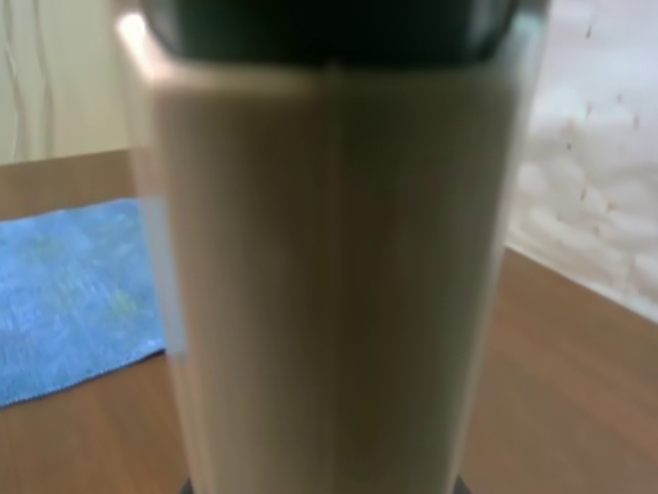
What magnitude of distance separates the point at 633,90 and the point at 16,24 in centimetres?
137.0

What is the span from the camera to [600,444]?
0.364 m

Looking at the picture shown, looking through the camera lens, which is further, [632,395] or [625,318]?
[625,318]

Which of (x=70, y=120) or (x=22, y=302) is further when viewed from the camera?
(x=70, y=120)

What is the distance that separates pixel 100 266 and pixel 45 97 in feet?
3.710

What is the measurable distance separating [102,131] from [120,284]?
1.202 m

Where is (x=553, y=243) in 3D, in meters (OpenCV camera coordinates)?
(0.219, -0.003, 0.573)

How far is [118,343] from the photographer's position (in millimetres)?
429

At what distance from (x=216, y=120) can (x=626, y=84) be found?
20.88 inches

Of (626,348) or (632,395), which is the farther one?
(626,348)

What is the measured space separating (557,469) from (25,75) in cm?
148.9

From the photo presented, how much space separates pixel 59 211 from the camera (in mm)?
636

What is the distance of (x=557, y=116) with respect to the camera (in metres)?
0.548

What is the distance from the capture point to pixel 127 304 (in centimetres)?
47.7

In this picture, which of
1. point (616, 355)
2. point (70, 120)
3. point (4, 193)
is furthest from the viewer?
point (70, 120)

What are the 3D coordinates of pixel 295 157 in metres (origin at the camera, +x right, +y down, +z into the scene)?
(-0.002, -0.006, 0.043)

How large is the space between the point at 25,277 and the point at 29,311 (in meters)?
0.061

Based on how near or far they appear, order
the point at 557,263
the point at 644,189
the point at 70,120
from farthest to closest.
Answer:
the point at 70,120 > the point at 557,263 > the point at 644,189

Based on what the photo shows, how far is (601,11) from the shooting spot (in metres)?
0.499

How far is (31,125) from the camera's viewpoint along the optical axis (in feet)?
4.806

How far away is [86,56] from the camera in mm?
1485

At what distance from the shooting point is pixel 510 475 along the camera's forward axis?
33.8 cm

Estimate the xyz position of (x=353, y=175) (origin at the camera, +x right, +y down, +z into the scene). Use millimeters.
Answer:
(2, -5, 43)
